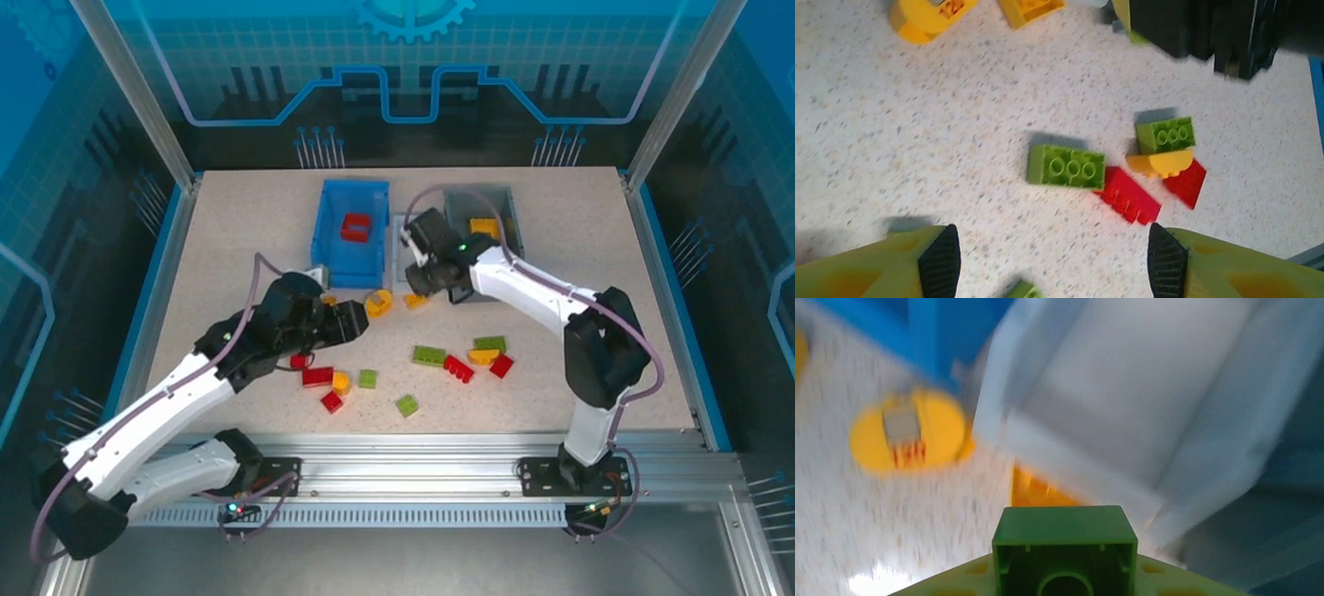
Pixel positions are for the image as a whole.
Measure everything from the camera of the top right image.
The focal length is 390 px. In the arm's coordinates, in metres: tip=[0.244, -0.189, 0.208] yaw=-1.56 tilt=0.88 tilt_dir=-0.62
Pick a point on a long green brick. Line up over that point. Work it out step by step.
Long green brick: at (1066, 165)
Spot straight below the gripper: (881, 205)
Error right in the image ≈ 0.133 m
Error up in the image ≈ 0.030 m
Image right, in the arm's axes = (cos(yaw), sin(yaw)) = (cos(-1.56), sin(-1.56)) = (0.011, -1.000)
Image up, in the arm's axes = (-sin(yaw), cos(yaw)) = (1.000, 0.011)
Move = error right × image right + error up × image up = 0.133 × (0.011, -1.000) + 0.030 × (1.000, 0.011) = (0.031, -0.133) m
New position = tip + move = (0.244, -0.189) + (0.031, -0.133) = (0.275, -0.322) m
Distance to move = √(0.031² + (-0.133)²) = 0.137 m
Lined up before moving (within 0.02 m)? 0.137 ≥ 0.02, so no
